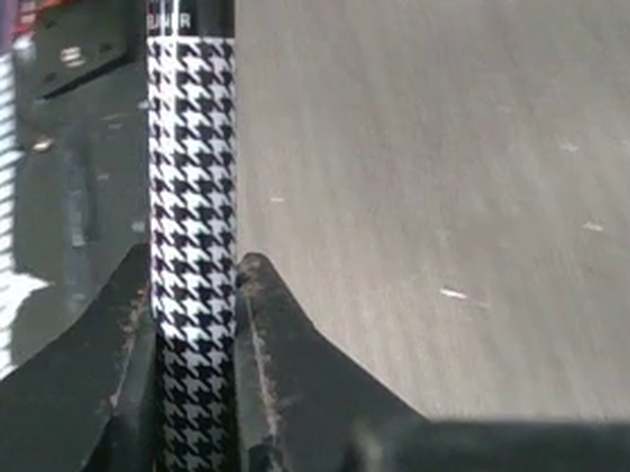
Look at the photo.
Question: What's the depth to the surface at x=398, y=308? No need to be exact.
Answer: That's 397 millimetres.

Question: What's the depth to the surface at x=389, y=109? No need to be exact.
Answer: That's 432 millimetres.

Question: What's the depth to the surface at x=21, y=396? No need to be exact.
Answer: That's 88 millimetres.

Question: What's the depth to the surface at x=348, y=190? No need to be exact.
Answer: That's 427 millimetres.

